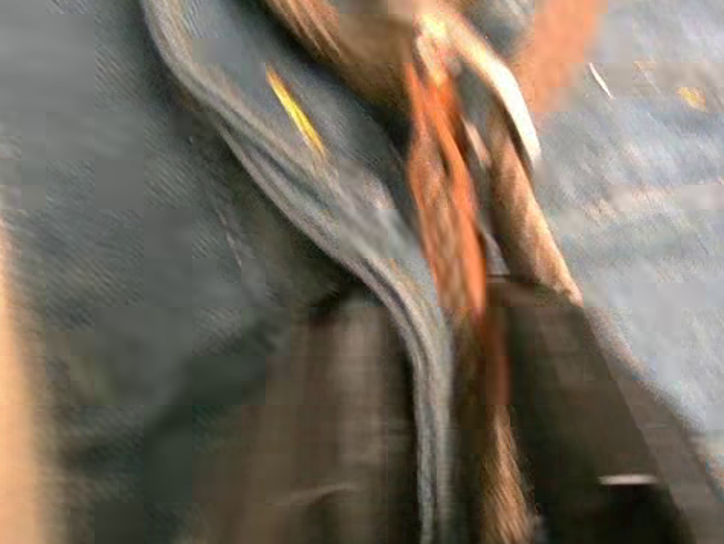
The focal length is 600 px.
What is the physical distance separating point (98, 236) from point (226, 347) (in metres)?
0.037

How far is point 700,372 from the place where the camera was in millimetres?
143

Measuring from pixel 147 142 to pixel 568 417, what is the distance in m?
0.102

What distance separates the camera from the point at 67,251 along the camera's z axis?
119mm

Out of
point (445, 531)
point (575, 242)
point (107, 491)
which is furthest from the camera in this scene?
point (575, 242)

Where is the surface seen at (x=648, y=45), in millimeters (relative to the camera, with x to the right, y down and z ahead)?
(89, -70, 181)

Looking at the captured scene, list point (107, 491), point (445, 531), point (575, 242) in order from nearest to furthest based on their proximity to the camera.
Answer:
point (445, 531) < point (107, 491) < point (575, 242)

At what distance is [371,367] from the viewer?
0.225 feet

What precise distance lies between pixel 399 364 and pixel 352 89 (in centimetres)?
6.5

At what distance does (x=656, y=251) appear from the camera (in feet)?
0.494

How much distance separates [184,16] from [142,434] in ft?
0.265

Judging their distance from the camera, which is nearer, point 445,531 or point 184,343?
point 445,531

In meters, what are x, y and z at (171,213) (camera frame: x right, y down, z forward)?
(-0.037, -0.012, 0.120)

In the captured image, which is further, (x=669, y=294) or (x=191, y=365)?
(x=669, y=294)

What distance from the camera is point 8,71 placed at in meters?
0.132

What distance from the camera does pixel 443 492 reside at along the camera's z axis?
7.4 cm

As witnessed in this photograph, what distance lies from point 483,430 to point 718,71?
167 mm

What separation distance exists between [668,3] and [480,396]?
0.174 m

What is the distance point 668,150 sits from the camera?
0.164 metres

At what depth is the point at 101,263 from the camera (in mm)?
118

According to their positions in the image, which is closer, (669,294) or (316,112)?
(316,112)

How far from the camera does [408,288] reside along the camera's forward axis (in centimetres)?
7.8

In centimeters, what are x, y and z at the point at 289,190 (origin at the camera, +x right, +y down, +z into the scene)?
(-1.1, -1.3, 9.3)
